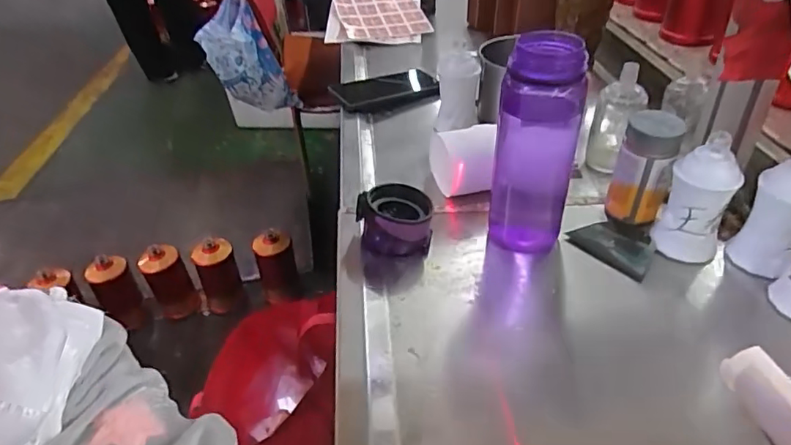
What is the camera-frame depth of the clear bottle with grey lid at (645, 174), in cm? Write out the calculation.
Edge pixels: (661, 110), (627, 223)
True size parallel to the image plane ≈ 11.8 cm
Size in pixels = √((661 − 627)² + (223 − 110)²) = 118 px
Focal length ≈ 550 px
Distance from the camera = focal length × true size ÷ size in pixels = 550 × 11.8 ÷ 118 = 55.0 cm
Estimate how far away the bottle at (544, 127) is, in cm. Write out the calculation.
Edge pixels: (551, 30), (523, 252)
True size parallel to the image plane ≈ 20.9 cm
Size in pixels = √((551 − 523)² + (252 − 30)²) = 224 px
Distance from the camera = focal length × true size ÷ size in pixels = 550 × 20.9 ÷ 224 = 51.3 cm
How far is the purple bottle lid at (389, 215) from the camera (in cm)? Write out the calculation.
Edge pixels: (355, 218), (432, 218)
True size parallel to the image plane ≈ 7.6 cm
Size in pixels = 432 − 355 = 77 px
Distance from the camera = focal length × true size ÷ size in pixels = 550 × 7.6 ÷ 77 = 54.3 cm
